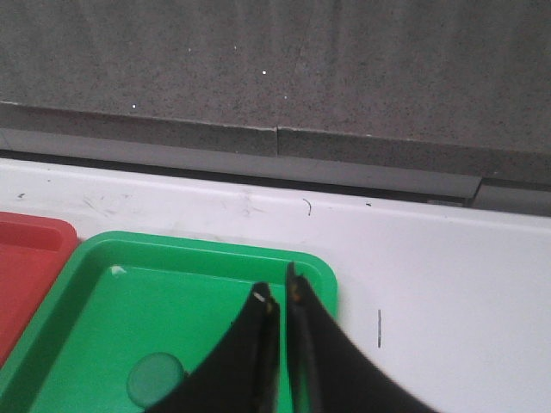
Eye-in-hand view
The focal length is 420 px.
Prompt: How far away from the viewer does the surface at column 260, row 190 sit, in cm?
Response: 52.2 cm

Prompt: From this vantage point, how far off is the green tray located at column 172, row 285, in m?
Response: 0.426 m

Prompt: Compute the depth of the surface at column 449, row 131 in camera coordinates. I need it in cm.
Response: 44.4 cm

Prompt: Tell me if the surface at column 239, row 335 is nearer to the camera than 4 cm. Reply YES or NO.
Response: NO

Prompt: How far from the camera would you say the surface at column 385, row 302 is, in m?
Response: 0.411 m

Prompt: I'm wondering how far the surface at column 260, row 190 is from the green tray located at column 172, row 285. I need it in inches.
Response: 6.3 in

